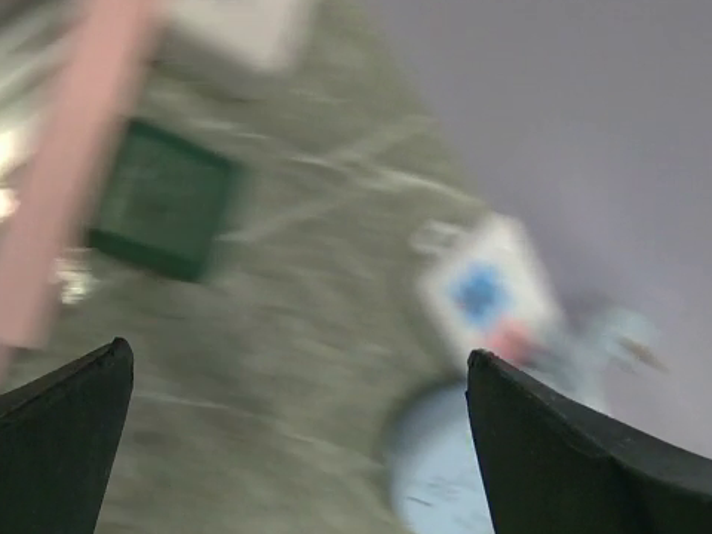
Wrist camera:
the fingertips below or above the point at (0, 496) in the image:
above
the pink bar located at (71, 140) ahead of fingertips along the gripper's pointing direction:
10.9 centimeters
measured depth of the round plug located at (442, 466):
34.7 centimeters
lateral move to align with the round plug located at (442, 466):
right 7.8 centimeters
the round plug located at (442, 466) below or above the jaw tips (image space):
below
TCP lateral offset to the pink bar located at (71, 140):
left 9.4 centimeters
